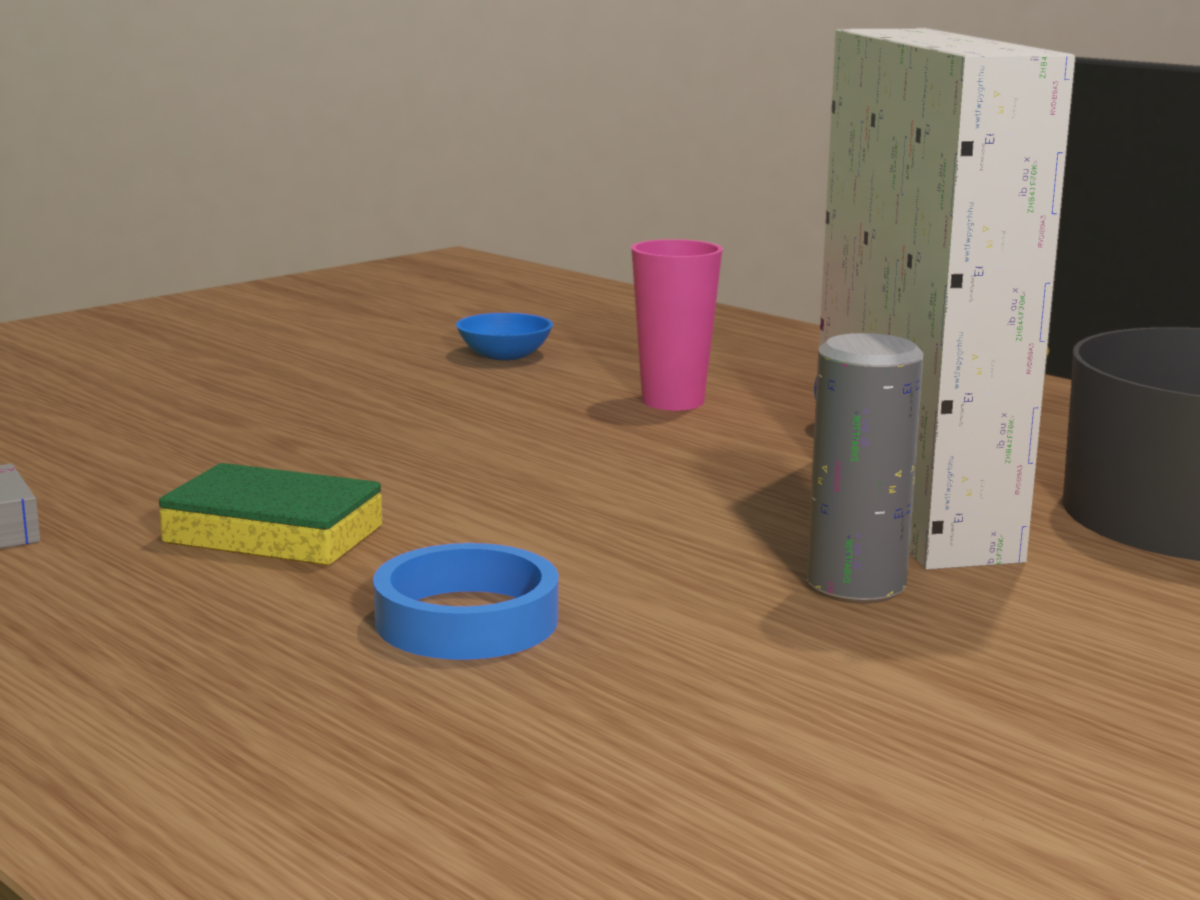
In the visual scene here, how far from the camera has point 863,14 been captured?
3.946m

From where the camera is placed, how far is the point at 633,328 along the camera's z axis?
143.6 centimetres

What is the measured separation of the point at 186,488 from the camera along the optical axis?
947 millimetres

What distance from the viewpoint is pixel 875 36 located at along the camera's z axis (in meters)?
0.949

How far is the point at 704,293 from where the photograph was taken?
3.853 feet

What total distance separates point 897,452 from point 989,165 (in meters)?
0.154

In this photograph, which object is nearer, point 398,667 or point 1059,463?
point 398,667

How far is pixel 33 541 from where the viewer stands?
0.937 metres

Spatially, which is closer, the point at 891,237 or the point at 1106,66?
the point at 891,237

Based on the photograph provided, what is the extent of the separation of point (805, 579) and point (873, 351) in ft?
0.455

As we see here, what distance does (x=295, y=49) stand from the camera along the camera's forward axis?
3.664 metres

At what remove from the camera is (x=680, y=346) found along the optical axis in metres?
1.183

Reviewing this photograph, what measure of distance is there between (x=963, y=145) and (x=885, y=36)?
5.38 inches

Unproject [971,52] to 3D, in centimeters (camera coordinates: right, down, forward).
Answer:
(18.9, -20.2, 84.5)

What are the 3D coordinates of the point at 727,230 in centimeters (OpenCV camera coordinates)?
(30.9, -53.2, 402.9)

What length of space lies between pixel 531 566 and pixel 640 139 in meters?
3.158

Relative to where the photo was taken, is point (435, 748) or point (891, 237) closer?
point (435, 748)
